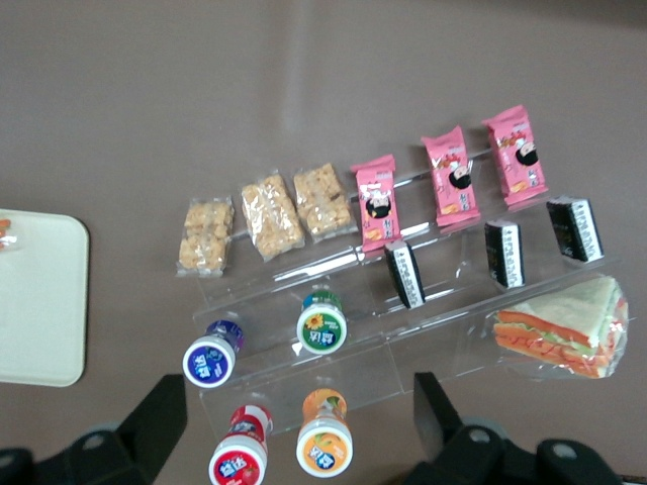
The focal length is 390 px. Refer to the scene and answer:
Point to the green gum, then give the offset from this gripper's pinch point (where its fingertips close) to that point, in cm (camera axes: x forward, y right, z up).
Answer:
(322, 323), offset (27.9, 0.4, -3.7)

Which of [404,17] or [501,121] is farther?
[404,17]

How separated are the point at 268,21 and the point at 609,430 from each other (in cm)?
82.6

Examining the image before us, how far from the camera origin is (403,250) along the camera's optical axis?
0.449m

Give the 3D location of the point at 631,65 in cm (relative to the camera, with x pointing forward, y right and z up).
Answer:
(56.2, 44.1, 25.9)

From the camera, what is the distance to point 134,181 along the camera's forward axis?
575 mm

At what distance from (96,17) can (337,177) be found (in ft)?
1.353

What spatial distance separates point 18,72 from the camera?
21.94 inches

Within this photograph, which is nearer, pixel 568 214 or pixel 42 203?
pixel 568 214

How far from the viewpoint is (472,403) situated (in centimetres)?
61.7

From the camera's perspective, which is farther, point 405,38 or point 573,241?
point 405,38

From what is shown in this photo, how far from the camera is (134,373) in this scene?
1.988 ft

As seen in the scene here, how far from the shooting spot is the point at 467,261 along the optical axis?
0.590 meters

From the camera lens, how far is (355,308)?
595 mm

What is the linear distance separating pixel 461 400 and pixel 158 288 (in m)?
0.506

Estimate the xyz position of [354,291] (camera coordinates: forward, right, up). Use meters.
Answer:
(0.592, 0.040, -0.073)

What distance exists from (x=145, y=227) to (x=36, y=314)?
219mm

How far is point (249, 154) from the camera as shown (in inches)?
22.54
